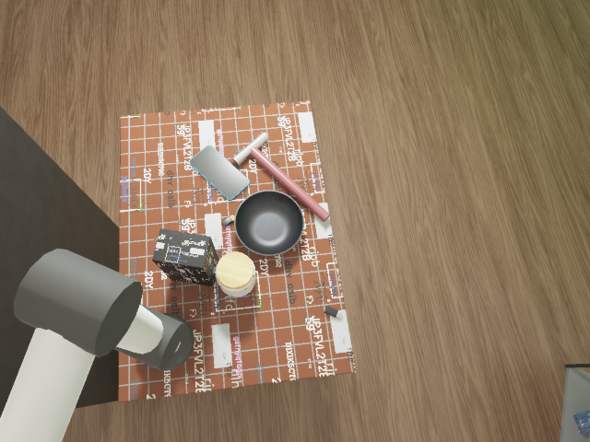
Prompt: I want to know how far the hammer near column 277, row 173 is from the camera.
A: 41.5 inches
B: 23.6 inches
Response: A

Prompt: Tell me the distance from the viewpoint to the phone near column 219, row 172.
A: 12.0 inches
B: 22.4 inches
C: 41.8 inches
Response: C

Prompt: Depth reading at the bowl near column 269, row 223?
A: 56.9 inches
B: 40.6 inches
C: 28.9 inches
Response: B

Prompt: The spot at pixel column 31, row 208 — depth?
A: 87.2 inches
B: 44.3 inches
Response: B

